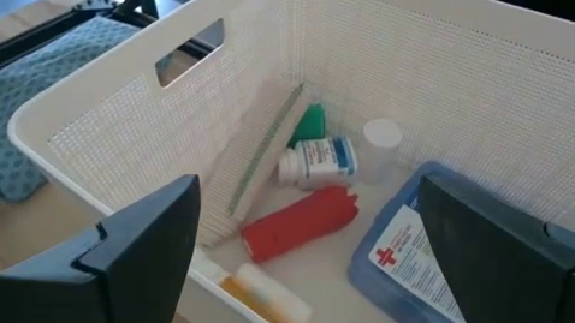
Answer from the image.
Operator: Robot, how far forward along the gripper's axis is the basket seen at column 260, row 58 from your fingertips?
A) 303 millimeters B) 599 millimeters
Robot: A)
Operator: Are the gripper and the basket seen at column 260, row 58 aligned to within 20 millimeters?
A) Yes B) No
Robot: B)
